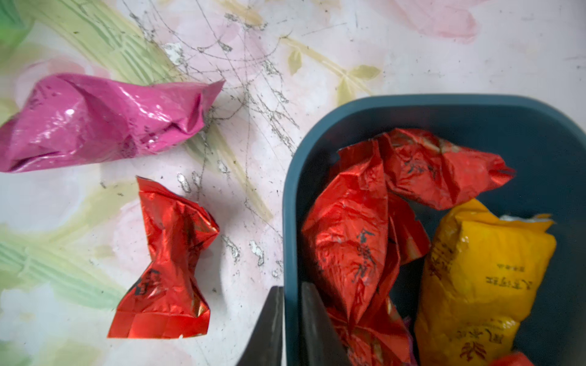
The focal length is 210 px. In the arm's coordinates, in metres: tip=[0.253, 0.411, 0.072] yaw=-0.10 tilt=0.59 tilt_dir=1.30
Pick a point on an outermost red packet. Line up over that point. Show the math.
Outermost red packet: at (163, 309)
Going straight down, the gripper lands at: (291, 296)
Offset right in the picture ≈ -0.073 m
Offset up in the picture ≈ -0.020 m
Picture right, in the arm's axes = (cos(yaw), sin(yaw)) = (cos(-0.10), sin(-0.10)) = (0.995, -0.100)
Picture up, in the arm's axes = (-sin(yaw), cos(yaw)) = (0.100, 0.995)
Move = offset right · picture right + offset up · picture up = -0.073 · (0.995, -0.100) + (-0.020) · (0.100, 0.995) = (-0.075, -0.013) m
Goal = tip + move = (0.253, 0.411) + (-0.075, -0.013) = (0.178, 0.398) m
Distance to move = √((-0.075)² + (-0.013)²) = 0.076 m
Already lined up (within 0.02 m)? 0.076 ≥ 0.02, so no
